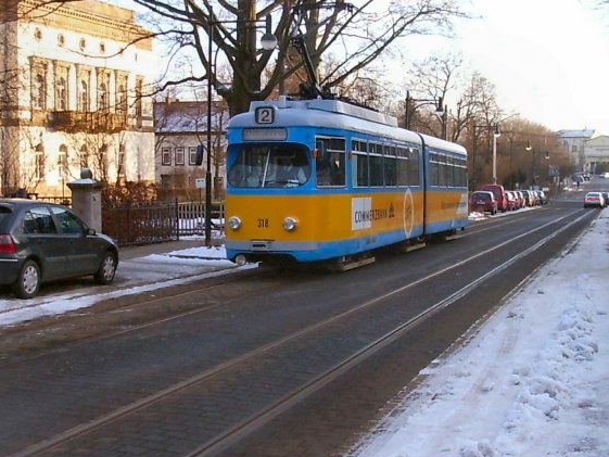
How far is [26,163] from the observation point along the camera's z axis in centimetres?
4570

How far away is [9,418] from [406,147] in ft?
54.8

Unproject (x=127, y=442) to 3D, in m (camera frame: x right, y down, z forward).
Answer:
(-1.30, 1.57, 6.07)

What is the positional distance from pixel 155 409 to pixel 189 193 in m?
54.0

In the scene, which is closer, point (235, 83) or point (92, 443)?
point (92, 443)

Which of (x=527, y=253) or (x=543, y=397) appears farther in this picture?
(x=527, y=253)

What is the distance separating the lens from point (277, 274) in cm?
1797

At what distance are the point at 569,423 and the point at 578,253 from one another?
17.4 meters

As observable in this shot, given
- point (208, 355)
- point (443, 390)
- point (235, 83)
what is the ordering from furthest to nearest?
point (235, 83), point (208, 355), point (443, 390)

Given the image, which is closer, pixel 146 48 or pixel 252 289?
pixel 252 289

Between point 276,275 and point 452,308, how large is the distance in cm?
572

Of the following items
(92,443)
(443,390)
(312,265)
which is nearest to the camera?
(92,443)

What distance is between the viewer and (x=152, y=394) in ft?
24.4

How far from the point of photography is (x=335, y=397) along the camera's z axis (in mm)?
7491

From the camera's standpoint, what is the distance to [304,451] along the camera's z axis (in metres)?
5.94

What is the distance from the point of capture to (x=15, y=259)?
1272cm

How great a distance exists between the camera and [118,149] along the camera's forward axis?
156 ft

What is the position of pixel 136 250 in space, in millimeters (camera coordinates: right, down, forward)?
(-4506, 580, 22173)

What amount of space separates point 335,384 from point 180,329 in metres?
3.40

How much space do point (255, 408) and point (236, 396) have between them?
445 mm

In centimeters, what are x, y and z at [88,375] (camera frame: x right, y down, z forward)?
(-213, 144, 816)

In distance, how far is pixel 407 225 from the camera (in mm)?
22342

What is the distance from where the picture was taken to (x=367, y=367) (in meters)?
8.71
